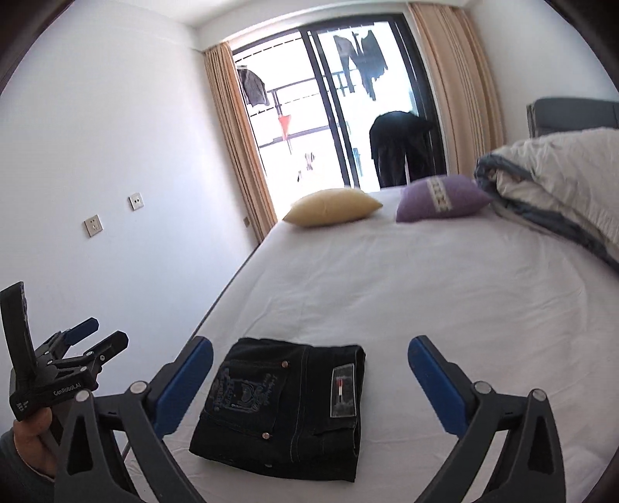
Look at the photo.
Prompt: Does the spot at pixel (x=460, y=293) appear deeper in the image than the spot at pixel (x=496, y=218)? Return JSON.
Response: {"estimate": false}

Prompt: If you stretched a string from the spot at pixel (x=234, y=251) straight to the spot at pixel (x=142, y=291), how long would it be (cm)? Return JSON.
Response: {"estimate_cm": 108}

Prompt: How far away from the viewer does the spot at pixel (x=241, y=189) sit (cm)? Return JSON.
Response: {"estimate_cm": 228}

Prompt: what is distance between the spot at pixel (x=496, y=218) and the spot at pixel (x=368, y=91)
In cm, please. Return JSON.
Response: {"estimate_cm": 246}

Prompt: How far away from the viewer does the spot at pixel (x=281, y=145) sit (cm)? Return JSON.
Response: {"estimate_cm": 343}

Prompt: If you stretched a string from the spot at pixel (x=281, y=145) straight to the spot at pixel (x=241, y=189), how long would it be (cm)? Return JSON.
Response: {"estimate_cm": 163}

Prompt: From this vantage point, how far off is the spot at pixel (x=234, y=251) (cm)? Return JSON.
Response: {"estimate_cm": 212}

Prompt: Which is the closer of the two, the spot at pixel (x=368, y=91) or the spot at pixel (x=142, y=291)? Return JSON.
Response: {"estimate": "spot at pixel (x=142, y=291)"}

